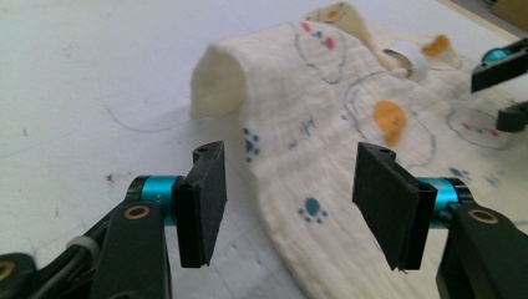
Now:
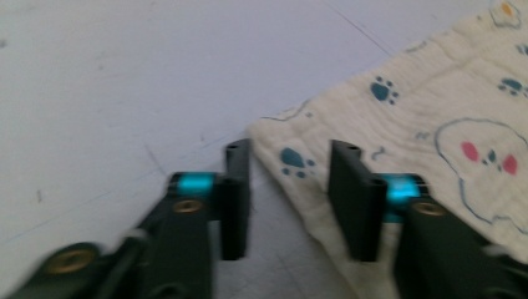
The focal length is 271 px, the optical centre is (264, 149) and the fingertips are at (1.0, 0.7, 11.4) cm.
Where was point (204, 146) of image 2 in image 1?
[147, 106]
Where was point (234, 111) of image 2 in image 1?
[169, 87]
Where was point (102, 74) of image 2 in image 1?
[70, 60]
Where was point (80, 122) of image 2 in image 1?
[53, 90]
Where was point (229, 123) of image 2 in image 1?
[165, 94]
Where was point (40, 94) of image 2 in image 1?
[19, 70]
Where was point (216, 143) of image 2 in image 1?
[155, 105]
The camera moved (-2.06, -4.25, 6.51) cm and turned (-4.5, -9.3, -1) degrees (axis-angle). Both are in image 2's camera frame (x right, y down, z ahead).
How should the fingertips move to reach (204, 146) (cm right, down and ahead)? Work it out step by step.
Match in image 1: (147, 106)
Lens distortion: small
Without the rotation = (147, 106) rotated by (4.5, 9.3, 1) degrees = (196, 85)
Shift in y = 85 - 146 = -61 px
Pixels from centre = 85 - 149 = -64 px
Depth = (focal length * move down - pixels from centre * move ahead) / shift = (271 * (-4.25) - (-64) * 6.51) / (-61) = (-1151.75 - (-416.64)) / (-61) = -735.11 / (-61) = 12.1 cm
Right of the camera = (x - centre x) * depth / focal length = (204 - 264) * 12.1 / 271 = -2.7 cm
Down from the camera = (y - centre y) * depth / focal length = (146 - 149) * 12.1 / 271 = -0.1 cm
From the fingertips = (right, down, depth) - fingertips = (-2.7, -0.1, 12.1) - (1.0, 0.7, 11.4) = (-3.7, -0.8, 0.7) cm
Would closing now pinch that exact spot? maybe
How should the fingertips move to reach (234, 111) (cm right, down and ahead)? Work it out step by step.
Match in image 1: (169, 87)
Lens distortion: small
Without the rotation = (169, 87) rotated by (4.5, 9.3, 1) degrees = (216, 66)
Shift in y = 66 - 111 = -45 px
Pixels from centre = 66 - 149 = -83 px
Depth = (focal length * move down - pixels from centre * move ahead) / shift = (271 * (-4.25) - (-83) * 6.51) / (-45) = (-1151.75 - (-540.33)) / (-45) = -611.42 / (-45) = 13.6 cm
Right of the camera = (x - centre x) * depth / focal length = (234 - 264) * 13.6 / 271 = -1.5 cm
Down from the camera = (y - centre y) * depth / focal length = (111 - 149) * 13.6 / 271 = -1.9 cm
From the fingertips = (right, down, depth) - fingertips = (-1.5, -1.9, 13.6) - (1.0, 0.7, 11.4) = (-2.5, -2.6, 2.2) cm
Would closing now pinch that exact spot? no
